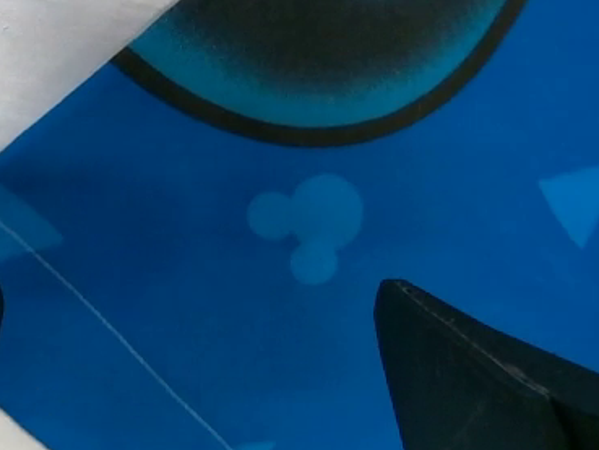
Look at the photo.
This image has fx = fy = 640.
Could you estimate how far the surface at (239, 299) is from the camera?
around 201 mm
Compute the depth of the surface at (211, 315) in camera coordinates.
around 200 mm
distance from camera to the surface at (591, 93)?
around 214 mm
Pick the nearer of the surface at (64, 103) and the surface at (510, 2).
the surface at (64, 103)
